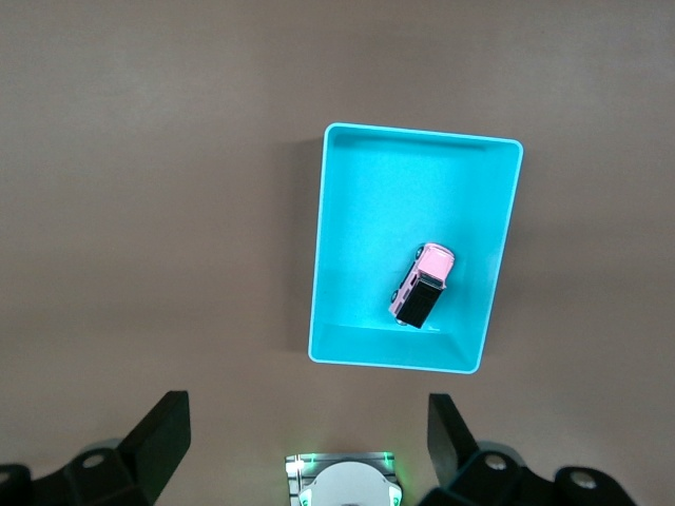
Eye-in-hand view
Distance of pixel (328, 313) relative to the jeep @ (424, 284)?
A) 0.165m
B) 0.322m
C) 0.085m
A) 0.165m
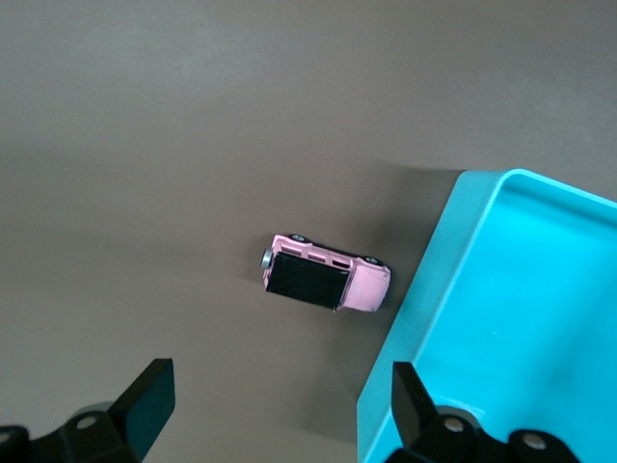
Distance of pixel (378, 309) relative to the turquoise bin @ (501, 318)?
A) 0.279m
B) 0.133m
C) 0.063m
B) 0.133m
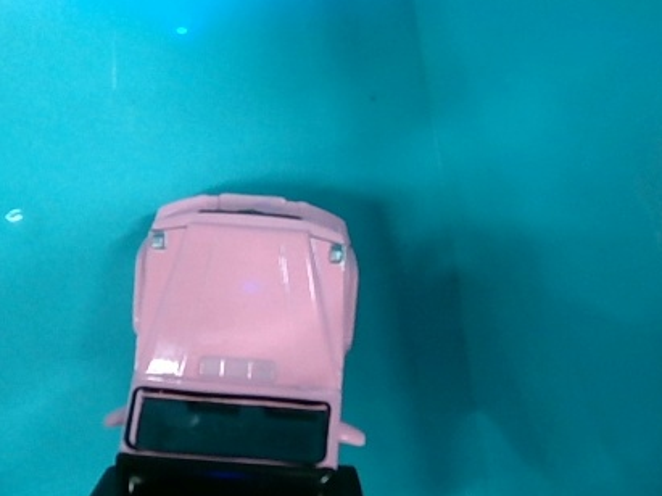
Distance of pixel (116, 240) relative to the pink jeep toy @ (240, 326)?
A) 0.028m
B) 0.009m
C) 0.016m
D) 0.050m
D) 0.050m
